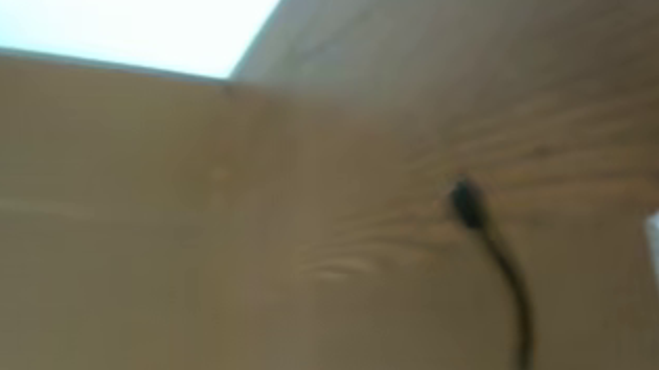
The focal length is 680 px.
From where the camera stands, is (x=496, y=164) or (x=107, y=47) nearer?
(x=496, y=164)

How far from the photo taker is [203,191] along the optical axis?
982mm

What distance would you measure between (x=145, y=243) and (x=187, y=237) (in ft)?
0.199

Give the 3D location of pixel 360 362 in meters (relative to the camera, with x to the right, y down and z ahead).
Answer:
(0.023, 0.136, 0.515)

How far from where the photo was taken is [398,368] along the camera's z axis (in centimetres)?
45.9

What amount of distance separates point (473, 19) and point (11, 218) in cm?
69.1

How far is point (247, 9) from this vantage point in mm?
839

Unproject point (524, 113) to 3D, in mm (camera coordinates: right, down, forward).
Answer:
(100, -36, 370)

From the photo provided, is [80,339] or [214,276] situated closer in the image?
[80,339]

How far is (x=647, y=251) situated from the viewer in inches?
11.29

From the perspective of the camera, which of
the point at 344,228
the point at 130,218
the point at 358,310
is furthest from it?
the point at 130,218

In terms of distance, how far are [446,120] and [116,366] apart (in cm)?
63.7

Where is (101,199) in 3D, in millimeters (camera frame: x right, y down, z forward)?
(-319, 20, 921)

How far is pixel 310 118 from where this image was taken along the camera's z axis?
2.199 feet

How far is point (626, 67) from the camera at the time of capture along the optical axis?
31.0 cm

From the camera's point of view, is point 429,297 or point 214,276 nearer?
point 429,297

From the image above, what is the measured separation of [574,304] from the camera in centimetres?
31.9

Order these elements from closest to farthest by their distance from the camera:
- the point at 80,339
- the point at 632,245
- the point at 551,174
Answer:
the point at 632,245 → the point at 551,174 → the point at 80,339

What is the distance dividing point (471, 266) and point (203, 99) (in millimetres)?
692

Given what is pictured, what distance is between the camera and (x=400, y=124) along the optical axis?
1.627 ft

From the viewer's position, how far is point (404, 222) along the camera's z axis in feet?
1.563

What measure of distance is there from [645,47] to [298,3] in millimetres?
489

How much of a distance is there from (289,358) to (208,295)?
0.322 m
